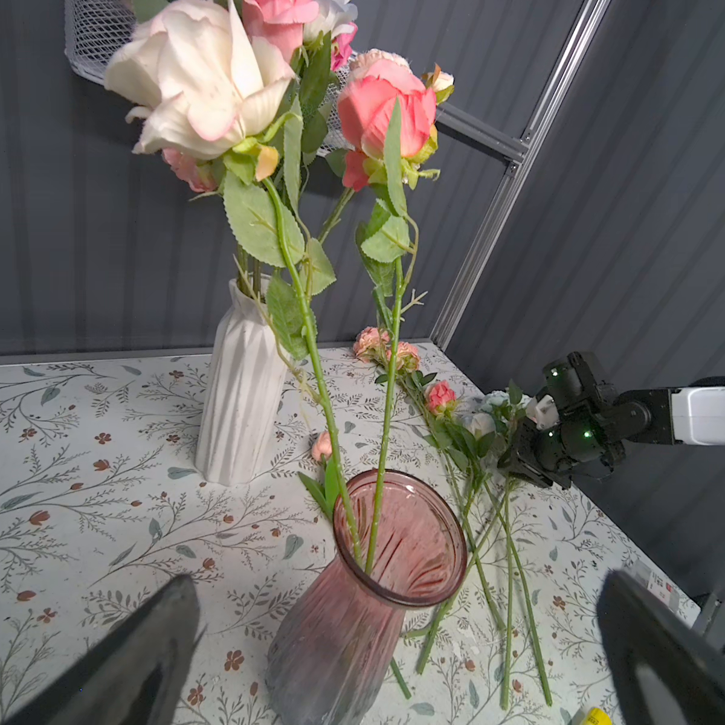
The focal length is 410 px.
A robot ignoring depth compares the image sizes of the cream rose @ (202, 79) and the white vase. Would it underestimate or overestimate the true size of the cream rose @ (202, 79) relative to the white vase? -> overestimate
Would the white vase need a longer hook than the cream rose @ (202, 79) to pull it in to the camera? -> yes
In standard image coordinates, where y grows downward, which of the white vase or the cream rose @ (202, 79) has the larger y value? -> the white vase
